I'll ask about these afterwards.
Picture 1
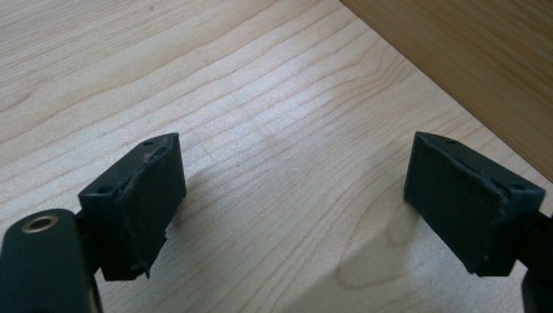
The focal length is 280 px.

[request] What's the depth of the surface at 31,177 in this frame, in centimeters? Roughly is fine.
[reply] 10 cm.
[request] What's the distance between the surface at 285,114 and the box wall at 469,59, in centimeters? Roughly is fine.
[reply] 7 cm.
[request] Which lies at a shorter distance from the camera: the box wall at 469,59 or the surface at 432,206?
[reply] The surface at 432,206.
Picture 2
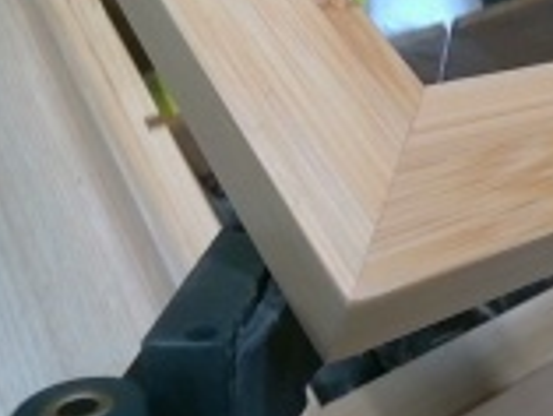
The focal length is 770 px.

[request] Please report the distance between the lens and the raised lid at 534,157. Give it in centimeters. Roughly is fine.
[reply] 9 cm.
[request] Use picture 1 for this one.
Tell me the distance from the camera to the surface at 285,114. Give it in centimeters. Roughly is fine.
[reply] 11 cm.
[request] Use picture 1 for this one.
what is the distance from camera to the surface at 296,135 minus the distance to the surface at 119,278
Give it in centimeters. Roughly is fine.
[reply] 4 cm.
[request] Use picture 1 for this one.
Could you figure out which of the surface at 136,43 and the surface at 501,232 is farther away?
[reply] The surface at 136,43.
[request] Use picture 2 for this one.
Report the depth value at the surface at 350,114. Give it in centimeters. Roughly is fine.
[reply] 9 cm.
